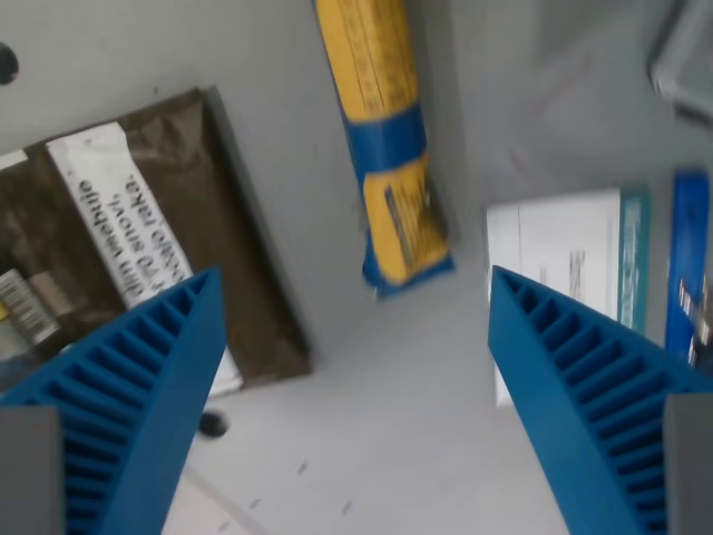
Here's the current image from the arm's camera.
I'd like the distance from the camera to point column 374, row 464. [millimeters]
367 millimeters

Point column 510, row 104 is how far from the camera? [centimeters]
29.1 centimeters

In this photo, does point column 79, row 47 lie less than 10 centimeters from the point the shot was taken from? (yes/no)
No

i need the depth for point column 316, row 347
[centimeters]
34.0 centimeters

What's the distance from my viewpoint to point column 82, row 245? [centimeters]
31.2 centimeters

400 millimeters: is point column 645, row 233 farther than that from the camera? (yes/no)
No

